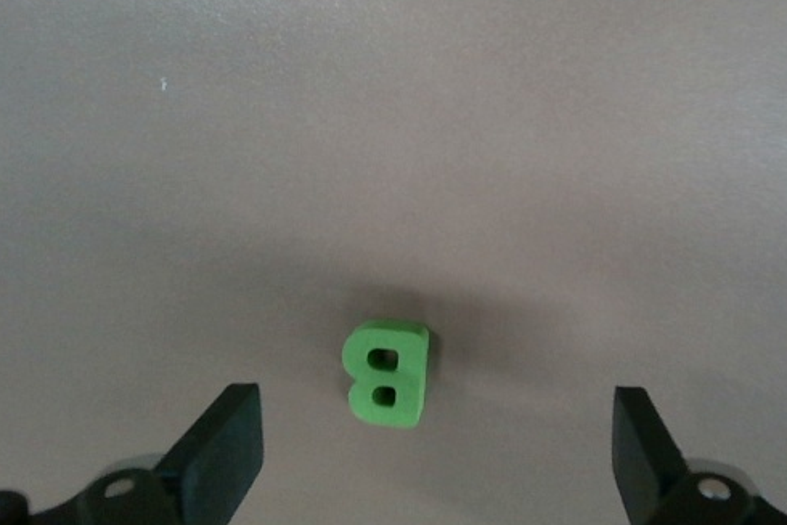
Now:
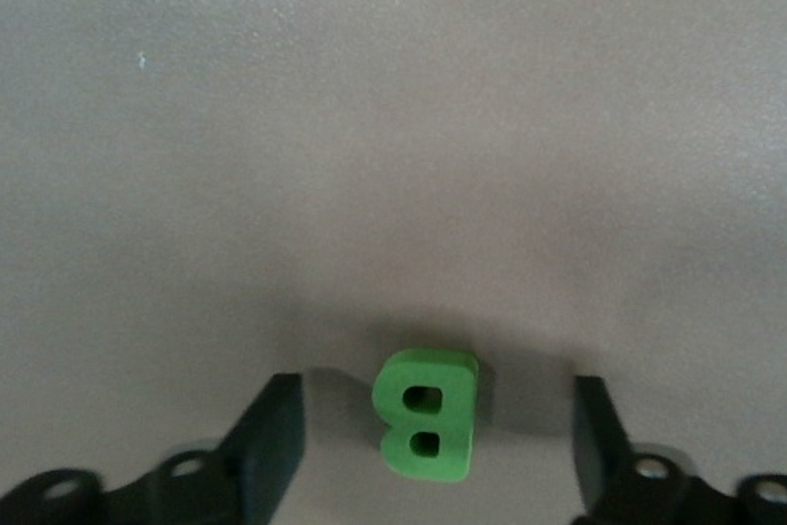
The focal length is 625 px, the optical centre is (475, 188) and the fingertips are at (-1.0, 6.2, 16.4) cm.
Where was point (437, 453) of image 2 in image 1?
[394, 404]
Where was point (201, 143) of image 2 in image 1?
[209, 151]
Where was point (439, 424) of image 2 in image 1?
[395, 380]
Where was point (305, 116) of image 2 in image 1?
[292, 131]
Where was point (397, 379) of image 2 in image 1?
[362, 343]
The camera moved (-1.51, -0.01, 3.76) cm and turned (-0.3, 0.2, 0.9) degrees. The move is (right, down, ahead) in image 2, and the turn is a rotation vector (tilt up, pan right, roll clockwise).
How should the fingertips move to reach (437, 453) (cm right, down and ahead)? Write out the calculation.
In image 1: (394, 404)
Lens distortion: small
With the camera's turn undone = (394, 404) rotated by (0.3, -0.2, -0.9) degrees = (395, 402)
Disparity in y = 402 - 453 = -51 px
Pixels from centre = 402 - 188 = 214 px
Depth = (focal length * move down - pixels from centre * move ahead) / disparity = (625 * (-0.01) - 214 * 3.76) / (-51) = (-6.25 - 804.64) / (-51) = -810.89 / (-51) = 15.9 cm
Right of the camera = (x - centre x) * depth / focal length = (437 - 475) * 15.9 / 625 = -1.0 cm
Down from the camera = (y - centre y) * depth / focal length = (453 - 188) * 15.9 / 625 = 6.7 cm
Offset = (right, down, depth) - fingertips = (-1.0, 6.7, 15.9) - (-1.0, 6.2, 16.4) = (0.0, 0.5, -0.5) cm
If I closed now, would that point be between the fingertips? yes
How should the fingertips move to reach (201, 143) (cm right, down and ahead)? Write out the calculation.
In image 1: (209, 151)
Lens distortion: small
With the camera's turn undone = (209, 151) rotated by (0.3, -0.2, -0.9) degrees = (206, 152)
Disparity in y = 152 - 143 = 9 px, too small to triangulate
Estimated depth ~ 15.2 cm
Right of the camera = (x - centre x) * depth / focal length = (201 - 475) * 15.2 / 625 = -6.7 cm
Down from the camera = (y - centre y) * depth / focal length = (143 - 188) * 15.2 / 625 = -1.1 cm
Offset = (right, down, depth) - fingertips = (-6.7, -1.1, 15.2) - (-1.0, 6.2, 16.4) = (-5.7, -7.3, -1.2) cm
If I closed now, would that point be between the fingertips? no
